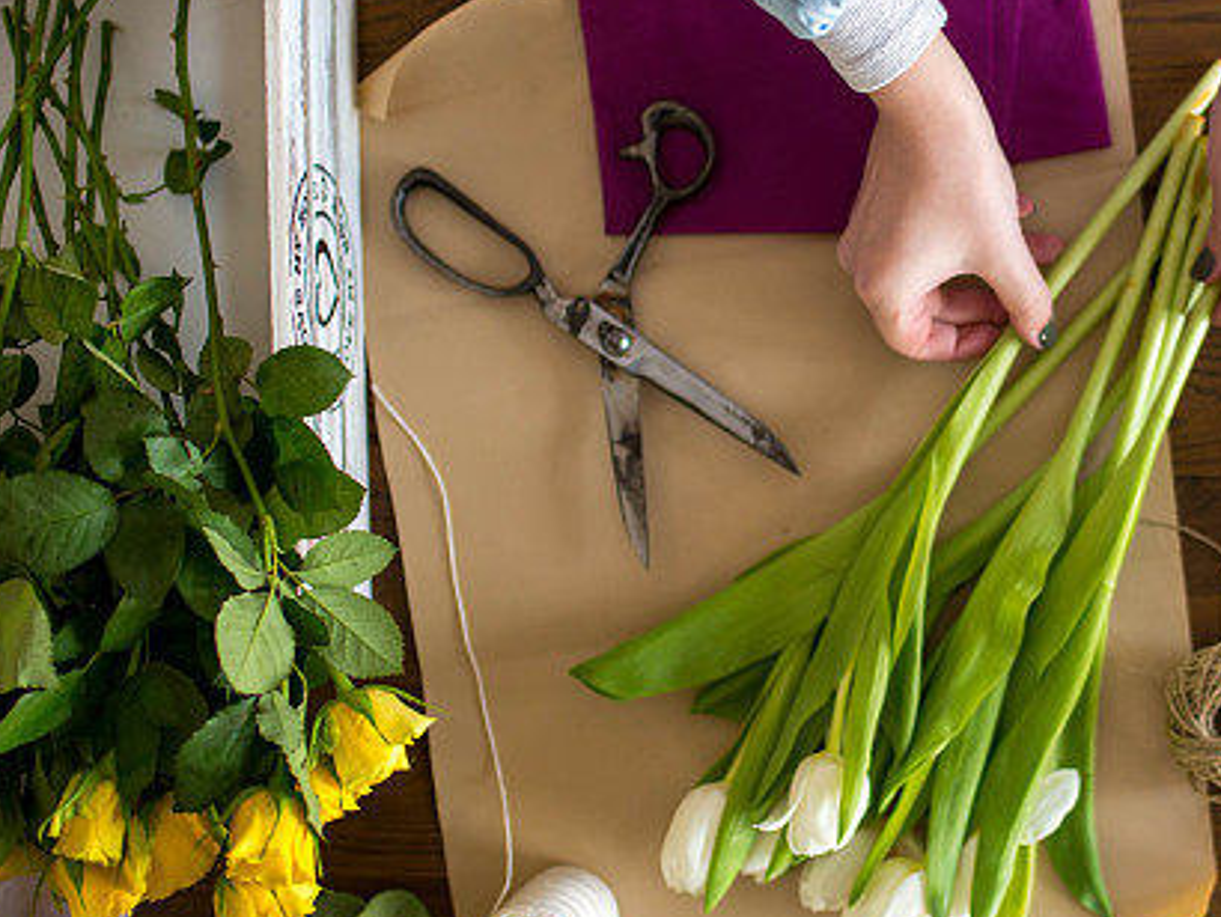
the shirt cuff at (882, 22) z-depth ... 870 mm
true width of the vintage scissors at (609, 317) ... 105 mm
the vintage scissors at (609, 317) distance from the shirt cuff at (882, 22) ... 217 mm
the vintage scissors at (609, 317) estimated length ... 229 mm
